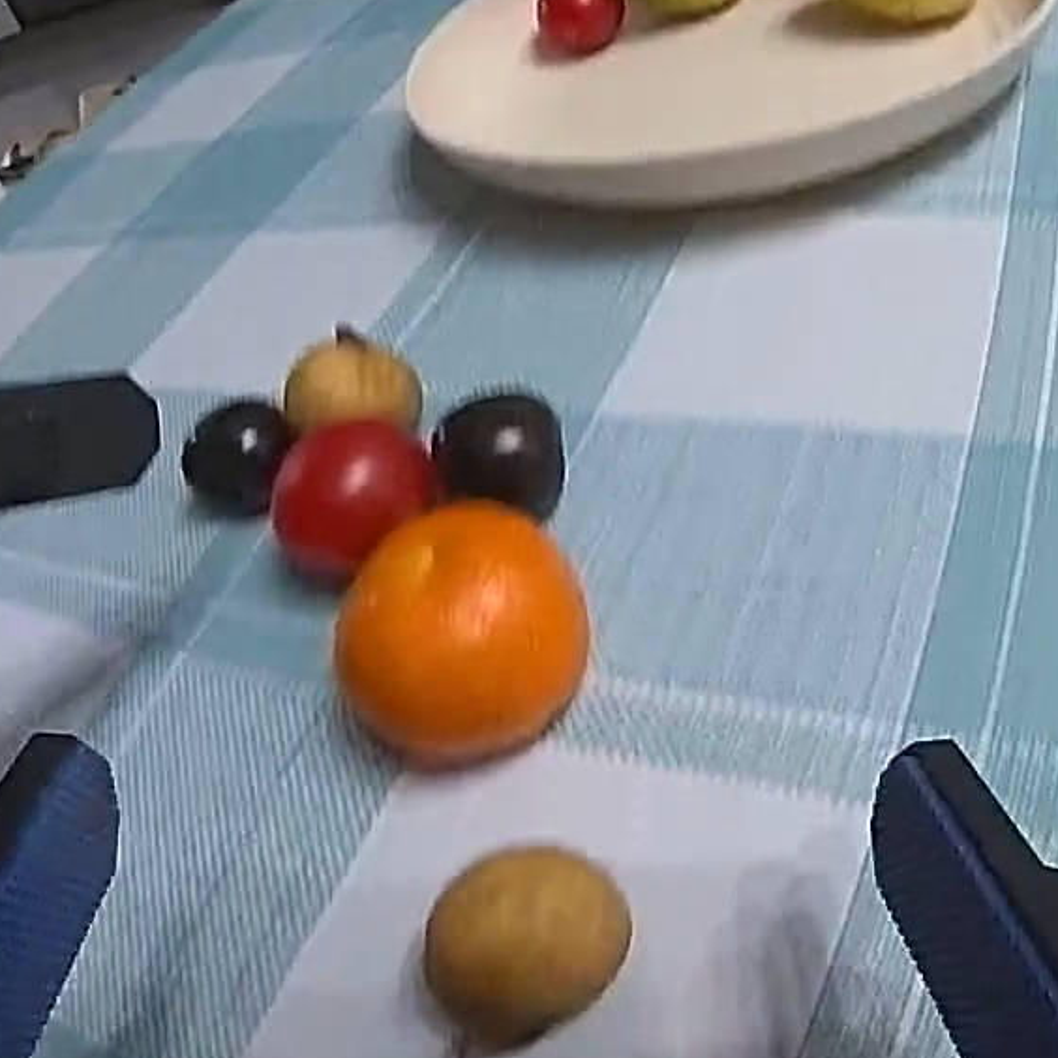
1. If the red tomato located at (347, 481) were slid straight toward the tan round fruit located at (535, 931), would it move left or right across the image?
[a] left [b] right
b
2. Someone sees this photo reflected in a mirror. Which half, left or right, should they look at to find the red tomato located at (347, 481)?
[a] left [b] right
b
